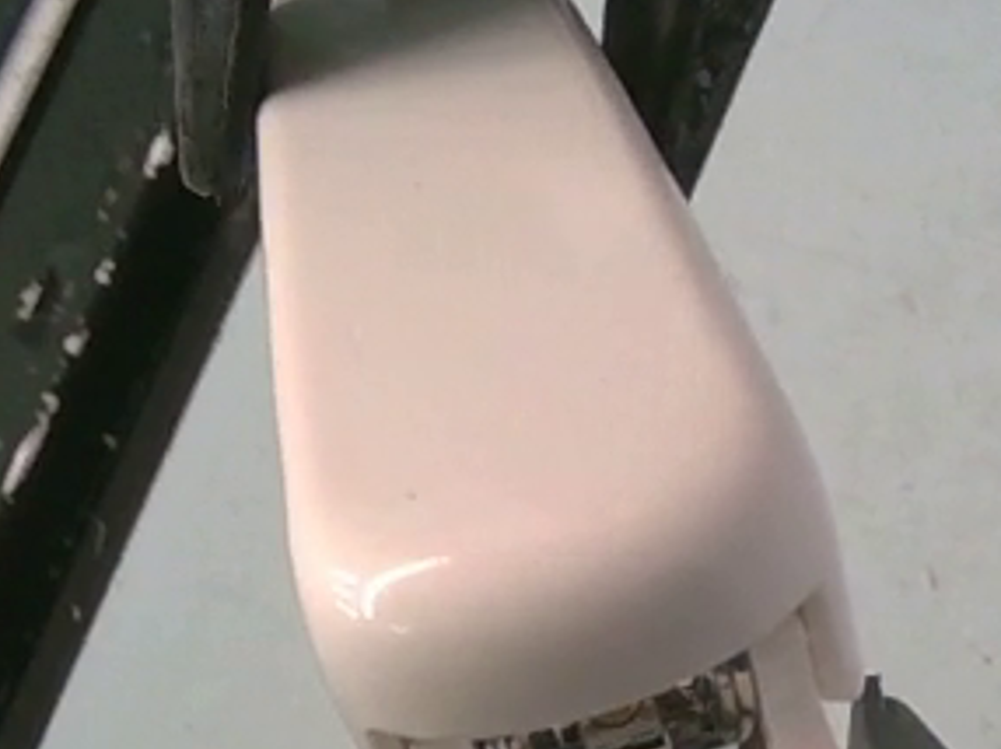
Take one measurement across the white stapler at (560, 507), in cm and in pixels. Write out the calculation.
Actual size ≈ 2.6 cm
Edges: (300, 591), (800, 430)
Apparent size = sqrt((800 - 300)^2 + (591 - 430)^2) = 525 px
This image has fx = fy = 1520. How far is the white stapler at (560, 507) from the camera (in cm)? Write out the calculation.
Depth = focal length * actual size / apparent size = 1520 * 2.6 / 525 = 7.5 cm
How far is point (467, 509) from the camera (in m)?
0.07
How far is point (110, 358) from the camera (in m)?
0.35
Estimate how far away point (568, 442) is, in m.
0.07
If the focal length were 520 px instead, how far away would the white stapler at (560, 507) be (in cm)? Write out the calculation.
Depth = focal length * actual size / apparent size = 520 * 2.6 / 525 = 2.6 cm
